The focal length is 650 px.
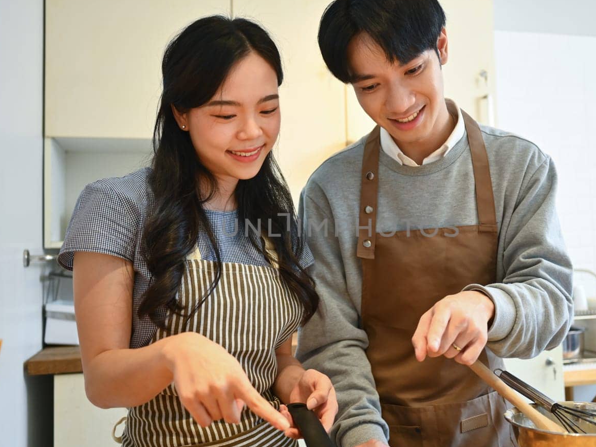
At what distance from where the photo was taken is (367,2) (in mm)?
1169

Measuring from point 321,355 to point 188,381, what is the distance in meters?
0.53

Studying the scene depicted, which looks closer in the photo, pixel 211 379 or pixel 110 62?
pixel 211 379

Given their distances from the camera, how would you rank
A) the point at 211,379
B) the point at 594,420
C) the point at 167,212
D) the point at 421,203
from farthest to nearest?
the point at 421,203
the point at 167,212
the point at 594,420
the point at 211,379

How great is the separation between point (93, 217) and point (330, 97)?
1893 mm

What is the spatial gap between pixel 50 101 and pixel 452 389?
1.99 m

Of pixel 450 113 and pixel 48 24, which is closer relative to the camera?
pixel 450 113

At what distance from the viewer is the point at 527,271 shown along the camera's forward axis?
3.70ft

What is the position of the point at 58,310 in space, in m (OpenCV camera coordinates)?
(-0.89, 0.32, 2.48)

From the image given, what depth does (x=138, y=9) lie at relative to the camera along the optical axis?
267 centimetres

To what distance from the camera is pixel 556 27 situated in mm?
3324

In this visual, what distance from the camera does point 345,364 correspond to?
1219 millimetres

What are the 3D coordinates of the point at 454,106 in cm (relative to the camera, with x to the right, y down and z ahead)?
(33, -25, 137)

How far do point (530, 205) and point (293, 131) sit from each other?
5.40 feet

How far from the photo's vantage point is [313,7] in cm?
279

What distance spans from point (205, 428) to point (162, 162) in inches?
18.2

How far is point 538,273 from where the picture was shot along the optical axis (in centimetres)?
111

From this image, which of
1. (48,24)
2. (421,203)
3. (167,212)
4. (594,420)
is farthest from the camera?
(48,24)

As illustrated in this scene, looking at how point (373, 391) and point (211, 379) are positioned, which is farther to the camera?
point (373, 391)

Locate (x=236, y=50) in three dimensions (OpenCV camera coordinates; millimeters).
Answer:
(-103, -291, 1103)

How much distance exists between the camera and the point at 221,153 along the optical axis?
3.69 feet

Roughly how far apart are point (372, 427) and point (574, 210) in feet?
8.91

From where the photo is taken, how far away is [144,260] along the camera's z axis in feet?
3.43
